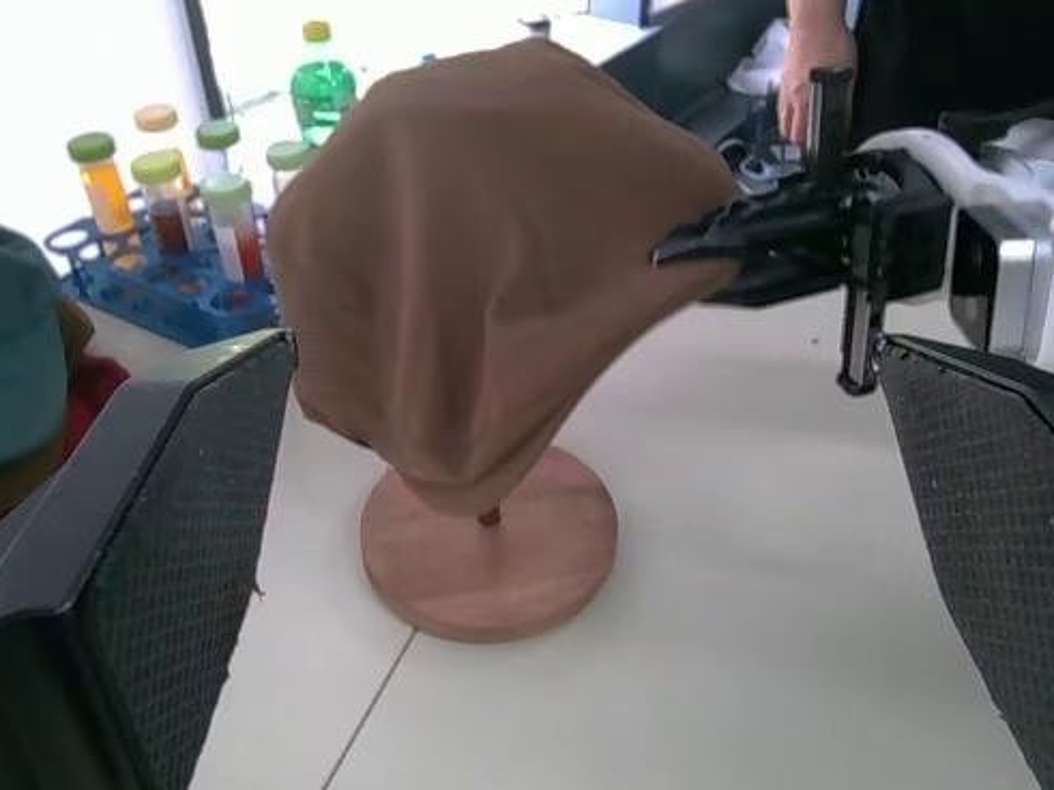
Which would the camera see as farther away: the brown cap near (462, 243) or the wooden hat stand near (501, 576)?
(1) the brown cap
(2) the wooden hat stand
(2) the wooden hat stand
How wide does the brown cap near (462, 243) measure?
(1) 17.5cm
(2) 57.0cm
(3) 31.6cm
(1) 17.5cm
